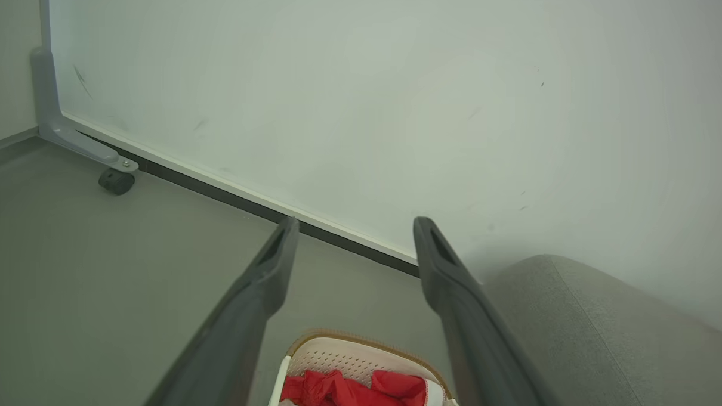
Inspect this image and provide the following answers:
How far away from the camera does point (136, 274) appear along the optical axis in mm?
490

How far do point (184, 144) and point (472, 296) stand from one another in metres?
0.719

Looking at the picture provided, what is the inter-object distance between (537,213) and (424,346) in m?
0.434

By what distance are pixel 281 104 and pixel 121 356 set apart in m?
0.513

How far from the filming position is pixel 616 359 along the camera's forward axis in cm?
43.6

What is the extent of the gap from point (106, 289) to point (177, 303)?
0.113m

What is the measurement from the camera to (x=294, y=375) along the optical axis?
0.467m

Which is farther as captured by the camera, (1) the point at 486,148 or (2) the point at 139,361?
(1) the point at 486,148

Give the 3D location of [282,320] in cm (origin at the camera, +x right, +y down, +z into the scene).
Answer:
(-15.7, 23.8, 56.4)

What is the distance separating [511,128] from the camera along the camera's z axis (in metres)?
0.611

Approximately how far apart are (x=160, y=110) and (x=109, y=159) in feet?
0.473

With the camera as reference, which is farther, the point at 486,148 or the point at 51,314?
the point at 486,148

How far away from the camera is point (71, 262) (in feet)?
1.479

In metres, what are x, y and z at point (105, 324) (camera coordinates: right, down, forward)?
(-0.398, 0.189, 0.413)

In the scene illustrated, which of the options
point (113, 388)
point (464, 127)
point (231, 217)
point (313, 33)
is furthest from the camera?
point (231, 217)

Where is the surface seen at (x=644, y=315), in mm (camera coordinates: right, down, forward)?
(558, 220, 536)

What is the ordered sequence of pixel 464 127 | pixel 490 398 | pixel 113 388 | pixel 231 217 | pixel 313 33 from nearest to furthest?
pixel 490 398, pixel 113 388, pixel 313 33, pixel 464 127, pixel 231 217

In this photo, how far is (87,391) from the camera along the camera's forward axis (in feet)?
1.132

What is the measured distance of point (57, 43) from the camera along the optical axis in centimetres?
51.8

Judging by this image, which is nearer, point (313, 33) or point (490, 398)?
point (490, 398)

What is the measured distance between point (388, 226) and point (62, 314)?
645mm

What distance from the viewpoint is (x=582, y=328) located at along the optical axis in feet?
1.608

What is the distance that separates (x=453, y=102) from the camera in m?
0.585
